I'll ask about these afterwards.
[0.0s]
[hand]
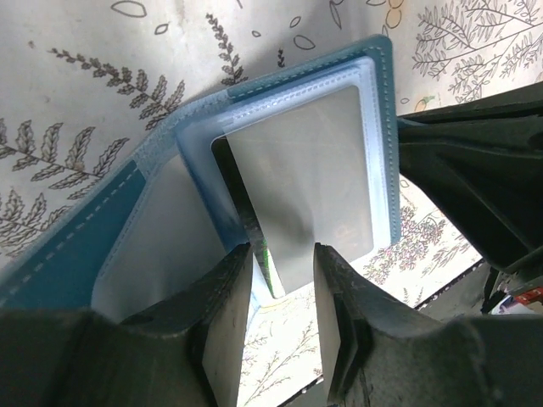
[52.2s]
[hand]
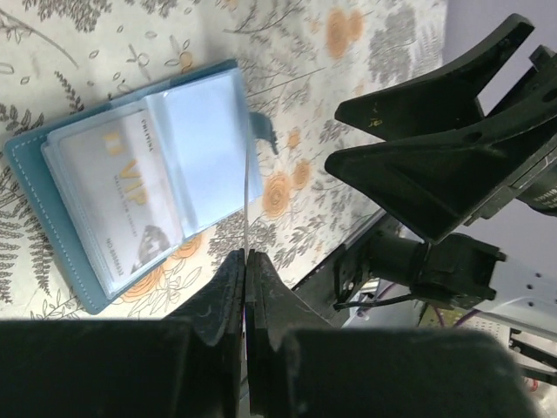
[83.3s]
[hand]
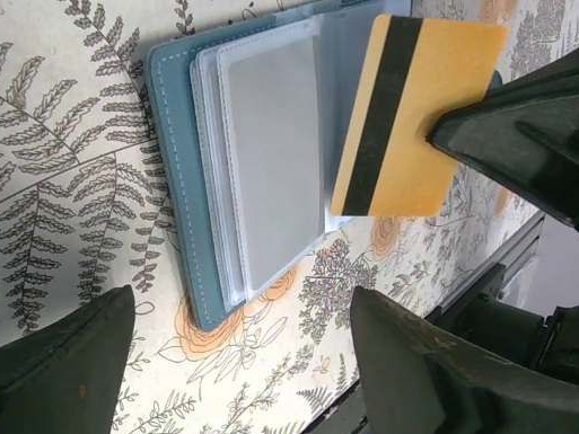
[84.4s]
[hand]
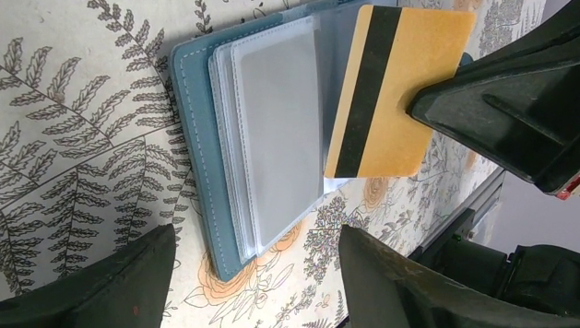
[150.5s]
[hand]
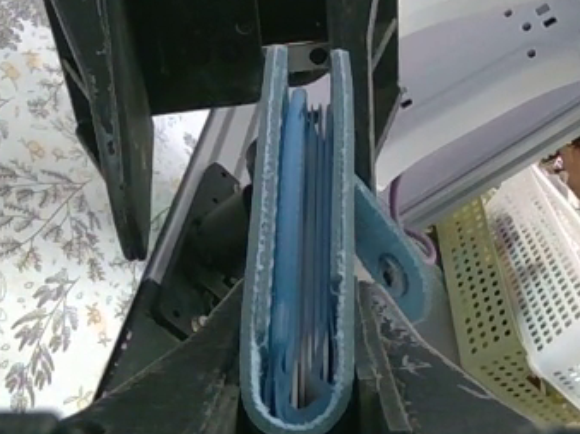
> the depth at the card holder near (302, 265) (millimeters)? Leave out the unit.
104
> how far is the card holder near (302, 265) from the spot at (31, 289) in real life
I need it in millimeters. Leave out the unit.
394
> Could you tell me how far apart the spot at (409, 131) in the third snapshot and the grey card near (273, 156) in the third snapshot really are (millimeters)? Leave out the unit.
62
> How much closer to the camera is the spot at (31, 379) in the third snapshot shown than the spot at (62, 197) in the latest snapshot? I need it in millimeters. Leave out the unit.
447
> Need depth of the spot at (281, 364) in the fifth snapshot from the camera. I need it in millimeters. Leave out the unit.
96
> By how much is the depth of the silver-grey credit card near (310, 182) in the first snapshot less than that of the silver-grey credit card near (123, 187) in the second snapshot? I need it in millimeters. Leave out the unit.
58
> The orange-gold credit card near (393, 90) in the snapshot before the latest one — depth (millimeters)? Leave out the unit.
187
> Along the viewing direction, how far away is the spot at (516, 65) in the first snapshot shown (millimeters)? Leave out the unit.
218
